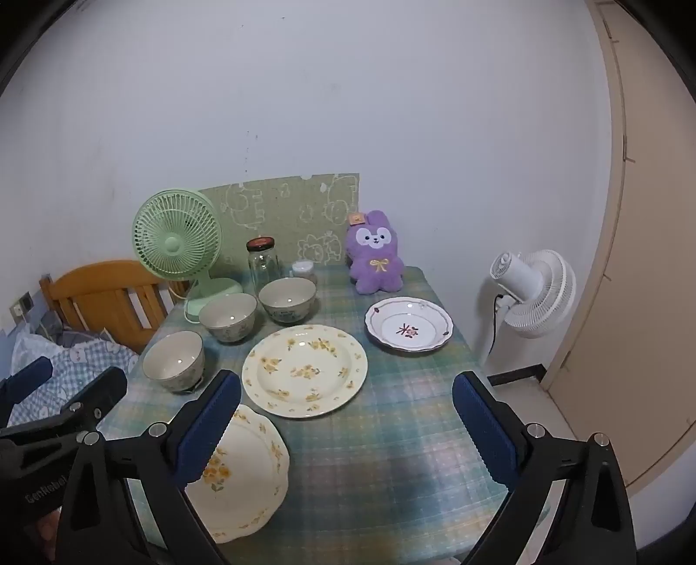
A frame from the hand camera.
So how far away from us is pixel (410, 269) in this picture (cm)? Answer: Its depth is about 77.7 cm.
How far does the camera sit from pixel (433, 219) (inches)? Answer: Roughly 28.9 in.
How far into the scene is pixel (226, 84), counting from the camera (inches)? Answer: It's 18.9 in away.
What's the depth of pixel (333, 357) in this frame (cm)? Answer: Pixel (333, 357) sits about 46.4 cm away.
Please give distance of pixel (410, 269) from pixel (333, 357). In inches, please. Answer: My estimate is 16.7 in.
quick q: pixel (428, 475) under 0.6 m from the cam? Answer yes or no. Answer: Yes
